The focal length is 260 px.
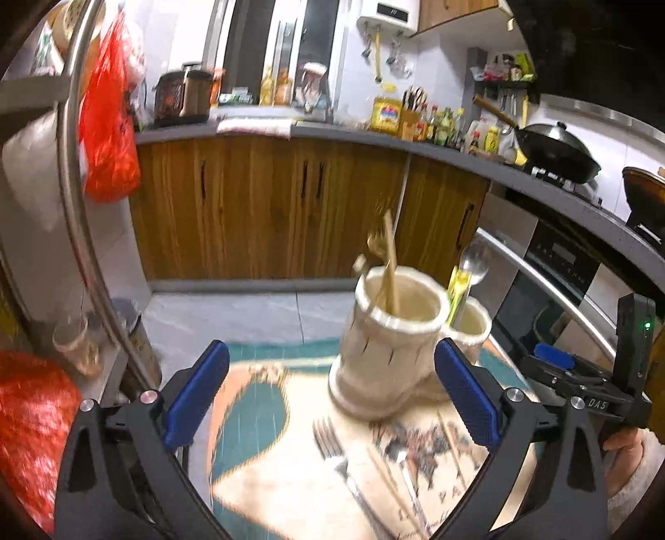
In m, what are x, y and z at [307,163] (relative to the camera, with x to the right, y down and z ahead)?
(-0.086, -0.419, 0.923)

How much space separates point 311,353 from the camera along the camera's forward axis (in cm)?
33.1

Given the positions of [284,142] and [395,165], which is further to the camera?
[395,165]

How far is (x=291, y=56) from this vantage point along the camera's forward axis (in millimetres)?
1149

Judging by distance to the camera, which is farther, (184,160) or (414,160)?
(414,160)

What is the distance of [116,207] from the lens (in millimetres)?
719

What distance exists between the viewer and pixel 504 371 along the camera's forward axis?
1.045 feet

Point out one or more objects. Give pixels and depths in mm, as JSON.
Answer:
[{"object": "boot-shaped ceramic holder", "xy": [390, 345], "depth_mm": 194}, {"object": "metal fork", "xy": [336, 456], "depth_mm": 214}]

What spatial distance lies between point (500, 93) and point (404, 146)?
725 millimetres

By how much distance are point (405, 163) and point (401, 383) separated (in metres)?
0.999

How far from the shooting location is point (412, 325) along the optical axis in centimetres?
18.4

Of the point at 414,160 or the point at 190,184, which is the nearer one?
the point at 190,184

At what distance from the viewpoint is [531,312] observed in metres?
0.464

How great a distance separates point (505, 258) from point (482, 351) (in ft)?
1.031

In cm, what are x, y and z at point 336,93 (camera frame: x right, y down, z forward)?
(3.8, -106.8, 125.7)

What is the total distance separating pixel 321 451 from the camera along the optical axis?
0.218m

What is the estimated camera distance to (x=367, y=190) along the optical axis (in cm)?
103.0

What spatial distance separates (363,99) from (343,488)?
1.627 metres
